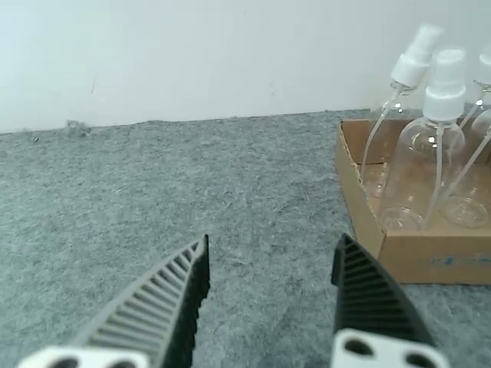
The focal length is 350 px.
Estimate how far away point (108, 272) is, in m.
0.275
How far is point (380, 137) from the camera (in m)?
0.348
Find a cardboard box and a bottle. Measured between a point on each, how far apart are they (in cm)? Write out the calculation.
Cardboard box: pixel (447, 253), depth ≈ 22.9 cm
Bottle: pixel (425, 160), depth ≈ 24.7 cm
Gap in the image plane ≈ 6.3 cm
Depth gap = 24.7 − 22.9 = 1.8 cm
Distance = √(gap in the image plane² + depth gap²) = √(6.3² + 1.8²) = 6.6 cm
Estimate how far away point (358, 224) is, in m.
0.280
